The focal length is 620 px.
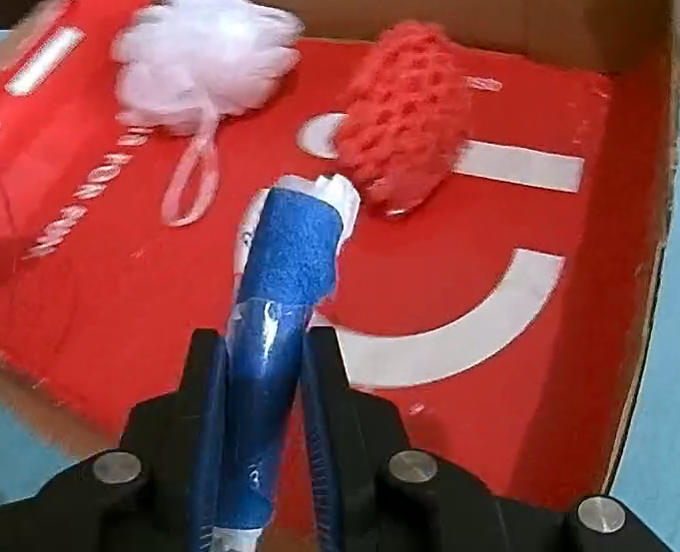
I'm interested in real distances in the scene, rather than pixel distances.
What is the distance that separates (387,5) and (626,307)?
207mm

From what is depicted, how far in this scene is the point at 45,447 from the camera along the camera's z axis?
0.747 feet

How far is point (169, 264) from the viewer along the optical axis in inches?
10.52

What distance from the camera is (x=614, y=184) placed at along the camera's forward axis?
239 mm

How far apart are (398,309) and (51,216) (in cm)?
19.7

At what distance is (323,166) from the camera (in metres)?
0.28

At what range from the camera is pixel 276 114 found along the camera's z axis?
1.029 ft

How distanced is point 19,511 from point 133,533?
0.057 feet

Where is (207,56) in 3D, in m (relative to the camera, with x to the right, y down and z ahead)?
(-0.061, -0.101, 0.268)

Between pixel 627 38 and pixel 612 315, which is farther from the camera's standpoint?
pixel 627 38

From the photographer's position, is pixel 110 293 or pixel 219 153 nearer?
pixel 110 293

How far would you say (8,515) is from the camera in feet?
0.23

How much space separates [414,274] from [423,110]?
64mm

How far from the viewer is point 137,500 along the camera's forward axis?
2.92 inches

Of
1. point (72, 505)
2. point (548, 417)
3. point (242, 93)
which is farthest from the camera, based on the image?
point (242, 93)

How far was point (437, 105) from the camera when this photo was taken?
0.24 m

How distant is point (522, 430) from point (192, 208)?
0.18m

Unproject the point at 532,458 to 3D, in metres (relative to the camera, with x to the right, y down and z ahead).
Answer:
(0.062, 0.059, 0.186)

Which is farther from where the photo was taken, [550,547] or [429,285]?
[429,285]

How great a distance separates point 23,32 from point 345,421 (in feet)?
1.13

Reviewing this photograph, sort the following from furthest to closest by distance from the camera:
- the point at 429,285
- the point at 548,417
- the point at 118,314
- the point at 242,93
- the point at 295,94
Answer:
the point at 295,94 > the point at 242,93 > the point at 118,314 > the point at 429,285 > the point at 548,417

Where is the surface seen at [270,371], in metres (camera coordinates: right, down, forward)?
(-0.013, 0.018, 0.114)

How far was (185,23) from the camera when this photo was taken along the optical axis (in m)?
0.27
